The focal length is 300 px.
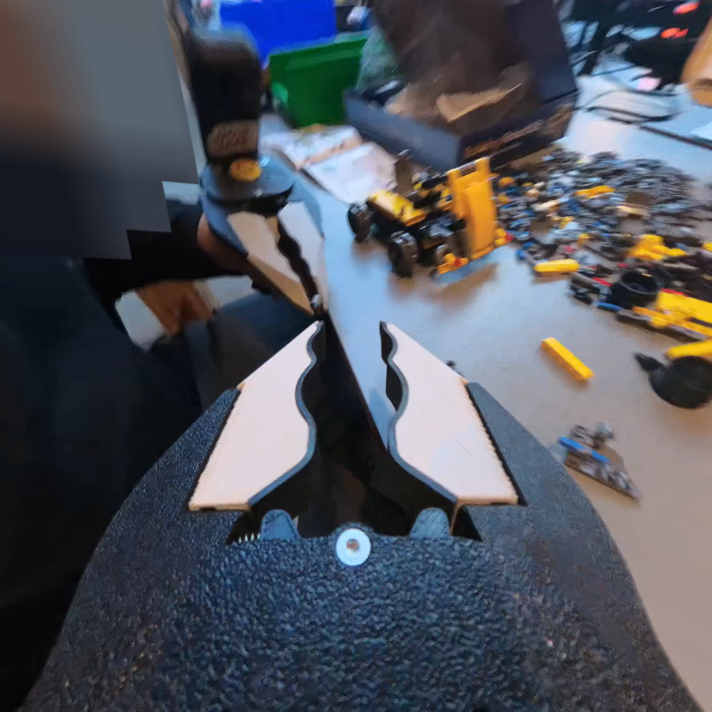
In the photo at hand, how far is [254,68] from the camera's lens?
0.192 meters

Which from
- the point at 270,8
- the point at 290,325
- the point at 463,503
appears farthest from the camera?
the point at 270,8

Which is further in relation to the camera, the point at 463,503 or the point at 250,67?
the point at 250,67

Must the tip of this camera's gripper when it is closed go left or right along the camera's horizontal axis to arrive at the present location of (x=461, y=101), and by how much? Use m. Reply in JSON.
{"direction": "right", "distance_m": 0.142}

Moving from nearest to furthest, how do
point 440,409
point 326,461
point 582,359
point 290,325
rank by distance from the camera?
point 440,409 → point 582,359 → point 326,461 → point 290,325

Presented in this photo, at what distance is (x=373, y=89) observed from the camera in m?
0.524

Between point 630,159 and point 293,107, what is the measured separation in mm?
579

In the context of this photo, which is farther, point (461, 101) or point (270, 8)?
point (270, 8)

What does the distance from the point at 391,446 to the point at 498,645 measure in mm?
40

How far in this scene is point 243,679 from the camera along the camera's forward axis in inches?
1.51

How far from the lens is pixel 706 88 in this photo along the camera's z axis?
367 mm

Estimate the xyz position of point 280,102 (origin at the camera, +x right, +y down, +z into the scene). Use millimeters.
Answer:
(-163, -547, 645)

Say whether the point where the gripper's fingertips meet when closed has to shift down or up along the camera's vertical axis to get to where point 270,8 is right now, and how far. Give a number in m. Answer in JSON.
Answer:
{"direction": "up", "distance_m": 0.814}

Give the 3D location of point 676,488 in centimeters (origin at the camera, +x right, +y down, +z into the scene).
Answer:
(18.1, 7.5, 16.9)

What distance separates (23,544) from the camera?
0.153m

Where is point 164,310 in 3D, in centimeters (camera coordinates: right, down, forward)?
(-70.4, -16.7, 109.6)

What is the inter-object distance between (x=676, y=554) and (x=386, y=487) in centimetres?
18.8

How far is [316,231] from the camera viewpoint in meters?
0.240

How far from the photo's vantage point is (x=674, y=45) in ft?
5.320

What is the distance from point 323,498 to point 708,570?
0.771 ft

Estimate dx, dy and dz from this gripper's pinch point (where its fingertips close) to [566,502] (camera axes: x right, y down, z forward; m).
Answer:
(0.045, 0.045, -0.090)

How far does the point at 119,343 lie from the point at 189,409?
0.256 feet

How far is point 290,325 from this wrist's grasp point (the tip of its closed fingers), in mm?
241

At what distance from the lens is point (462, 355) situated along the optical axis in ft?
0.782

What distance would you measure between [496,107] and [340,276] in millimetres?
334

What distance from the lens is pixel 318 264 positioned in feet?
0.743

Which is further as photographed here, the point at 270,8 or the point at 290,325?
the point at 270,8
